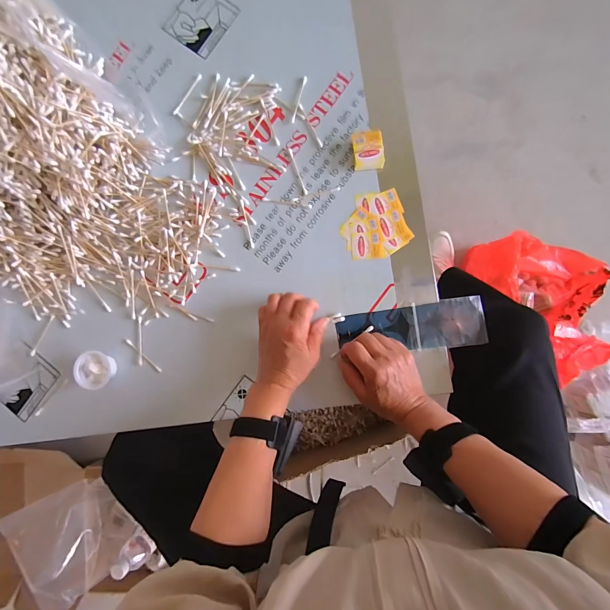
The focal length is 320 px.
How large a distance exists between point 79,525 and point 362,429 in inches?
30.57

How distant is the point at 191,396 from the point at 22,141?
1.241 ft

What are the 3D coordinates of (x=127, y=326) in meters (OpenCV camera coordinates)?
(-0.265, 0.032, 0.480)

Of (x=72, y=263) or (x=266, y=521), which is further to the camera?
(x=72, y=263)

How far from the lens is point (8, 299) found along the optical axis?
477 millimetres

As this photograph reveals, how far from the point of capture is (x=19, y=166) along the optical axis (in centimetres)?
39.6

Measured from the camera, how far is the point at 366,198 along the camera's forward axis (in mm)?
464

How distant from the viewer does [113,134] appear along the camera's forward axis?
1.407 feet

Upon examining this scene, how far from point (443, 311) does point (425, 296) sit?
3.2 centimetres

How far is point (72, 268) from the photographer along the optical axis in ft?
1.556

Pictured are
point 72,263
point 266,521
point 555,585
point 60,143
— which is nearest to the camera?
point 555,585

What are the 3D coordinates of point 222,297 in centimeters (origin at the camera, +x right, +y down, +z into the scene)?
(-12.2, -1.1, 47.5)

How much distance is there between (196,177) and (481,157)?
0.794m

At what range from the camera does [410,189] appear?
0.461 m

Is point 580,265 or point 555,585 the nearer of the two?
point 555,585

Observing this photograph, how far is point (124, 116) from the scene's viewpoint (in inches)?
18.00

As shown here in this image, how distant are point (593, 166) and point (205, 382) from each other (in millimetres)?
1103

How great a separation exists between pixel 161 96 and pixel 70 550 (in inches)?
41.77

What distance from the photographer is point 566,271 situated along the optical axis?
681 mm

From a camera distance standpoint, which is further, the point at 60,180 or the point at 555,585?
the point at 60,180

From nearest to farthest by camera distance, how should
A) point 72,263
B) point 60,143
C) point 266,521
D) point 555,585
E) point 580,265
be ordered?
point 555,585 < point 266,521 < point 60,143 < point 72,263 < point 580,265

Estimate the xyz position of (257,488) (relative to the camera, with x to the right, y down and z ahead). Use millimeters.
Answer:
(-50, 192, 337)

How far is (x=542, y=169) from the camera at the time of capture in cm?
88.1
